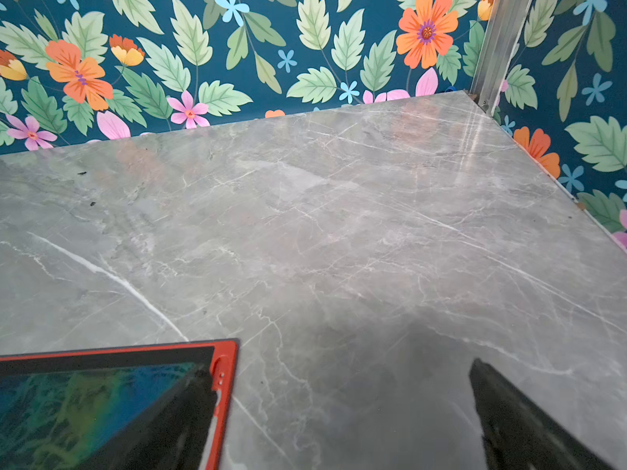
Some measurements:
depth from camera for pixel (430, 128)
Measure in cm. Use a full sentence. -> In camera coordinates, pixel (430, 128) has a depth of 35.1 cm.
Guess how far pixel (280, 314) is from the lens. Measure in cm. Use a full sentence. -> In camera coordinates, pixel (280, 314) has a depth of 20.4 cm.
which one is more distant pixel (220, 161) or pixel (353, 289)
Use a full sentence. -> Given pixel (220, 161) and pixel (353, 289), the farther one from the lens is pixel (220, 161).
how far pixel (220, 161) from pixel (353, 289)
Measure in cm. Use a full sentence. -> The Euclidean distance from pixel (220, 161) to pixel (353, 289) measures 24.7 cm.
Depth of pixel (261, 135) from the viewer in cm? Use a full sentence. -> The distance between the lens and pixel (261, 135) is 38.8 cm.
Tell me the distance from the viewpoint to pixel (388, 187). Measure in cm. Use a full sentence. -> The distance between the lens and pixel (388, 187) is 28.1 cm.
